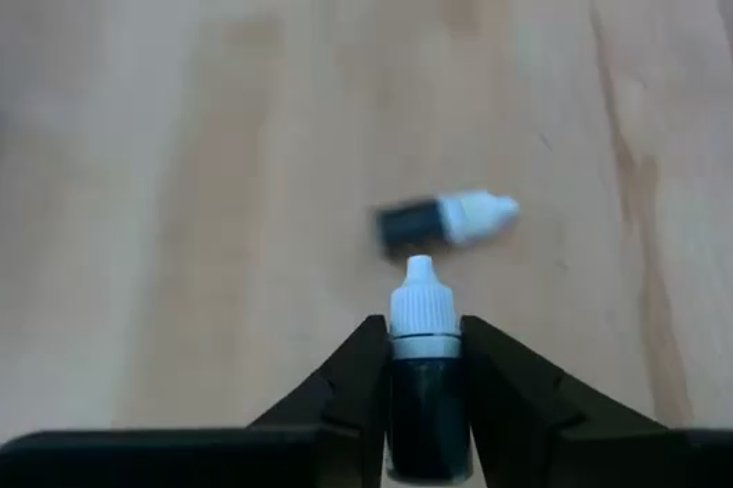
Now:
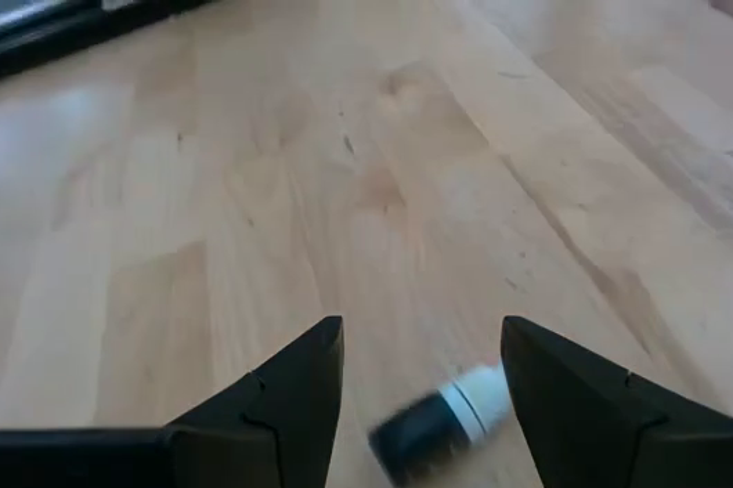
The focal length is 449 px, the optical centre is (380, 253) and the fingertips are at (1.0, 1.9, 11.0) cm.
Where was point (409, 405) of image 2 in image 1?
[414, 205]
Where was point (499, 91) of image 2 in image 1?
out of view
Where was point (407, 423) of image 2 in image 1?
[406, 217]
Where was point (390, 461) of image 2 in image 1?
[387, 236]
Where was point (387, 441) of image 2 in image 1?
[388, 224]
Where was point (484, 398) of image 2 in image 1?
[476, 216]
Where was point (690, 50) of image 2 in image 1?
out of view
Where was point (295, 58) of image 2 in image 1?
out of view
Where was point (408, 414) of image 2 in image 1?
[409, 212]
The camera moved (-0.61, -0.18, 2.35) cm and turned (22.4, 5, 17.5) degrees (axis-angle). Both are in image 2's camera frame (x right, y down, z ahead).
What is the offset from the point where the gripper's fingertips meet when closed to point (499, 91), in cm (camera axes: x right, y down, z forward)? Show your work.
Match in image 1: out of view, so can't triangulate
Depth by eye: about 23.1 cm
Right of the camera = (x - centre x) * depth / focal length = (499 - 380) * 23.1 / 449 = 6.1 cm
Down from the camera = (y - centre y) * depth / focal length = (91 - 253) * 23.1 / 449 = -8.3 cm
From the fingertips = (right, down, depth) - fingertips = (6.1, -8.3, 23.1) - (1.0, 1.9, 11.0) = (5.1, -10.2, 12.1) cm
Between the fingers? no
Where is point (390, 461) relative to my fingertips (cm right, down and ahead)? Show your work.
Match in image 1: (387, 236)
Lens distortion: small
Without the rotation = (387, 236) rotated by (-22.4, -5, -17.5) degrees = (369, 421)
Disparity in y = 421 - 461 = -40 px
Pixels from centre = 421 - 253 = 168 px
Depth = (focal length * move down - pixels from centre * move ahead) / disparity = (449 * (-0.18) - 168 * 2.35) / (-40) = (-80.82 - 394.8) / (-40) = -475.62 / (-40) = 11.9 cm
Right of the camera = (x - centre x) * depth / focal length = (390 - 380) * 11.9 / 449 = 0.3 cm
Down from the camera = (y - centre y) * depth / focal length = (461 - 253) * 11.9 / 449 = 5.5 cm
From the fingertips = (right, down, depth) - fingertips = (0.3, 5.5, 11.9) - (1.0, 1.9, 11.0) = (-0.7, 3.6, 0.9) cm
Between the fingers? no
